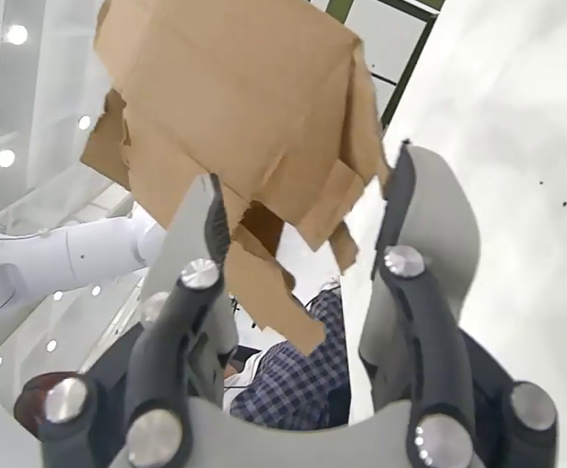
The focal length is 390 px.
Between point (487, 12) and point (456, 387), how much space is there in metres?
0.449

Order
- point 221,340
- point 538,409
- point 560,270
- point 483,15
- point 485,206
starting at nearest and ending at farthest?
point 538,409 < point 221,340 < point 560,270 < point 485,206 < point 483,15

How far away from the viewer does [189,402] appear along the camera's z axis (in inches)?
2.71

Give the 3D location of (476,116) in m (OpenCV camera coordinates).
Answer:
(0.187, -0.112, 0.345)

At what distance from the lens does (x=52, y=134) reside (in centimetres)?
493.4

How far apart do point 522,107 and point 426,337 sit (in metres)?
0.289

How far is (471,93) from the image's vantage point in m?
0.365

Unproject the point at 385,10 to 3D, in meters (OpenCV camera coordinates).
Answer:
(0.287, -0.641, 1.001)

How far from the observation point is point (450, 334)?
0.070 metres

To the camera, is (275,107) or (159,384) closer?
(159,384)

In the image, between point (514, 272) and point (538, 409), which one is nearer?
point (538, 409)

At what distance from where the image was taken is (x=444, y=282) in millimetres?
92

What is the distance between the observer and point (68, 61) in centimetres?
468.2

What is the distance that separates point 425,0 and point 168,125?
0.787 metres

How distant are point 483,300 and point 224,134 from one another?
0.227m

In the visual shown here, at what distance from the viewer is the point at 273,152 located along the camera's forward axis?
14.8cm

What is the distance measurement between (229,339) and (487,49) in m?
0.399

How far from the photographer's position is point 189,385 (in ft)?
0.242

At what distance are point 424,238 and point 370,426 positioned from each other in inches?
1.89

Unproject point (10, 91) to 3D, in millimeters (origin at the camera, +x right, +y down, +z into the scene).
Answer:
(-3083, -1586, 4239)

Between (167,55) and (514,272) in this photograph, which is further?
(514,272)

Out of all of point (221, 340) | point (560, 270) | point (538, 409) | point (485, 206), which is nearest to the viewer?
point (538, 409)

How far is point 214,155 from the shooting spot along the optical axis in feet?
0.522
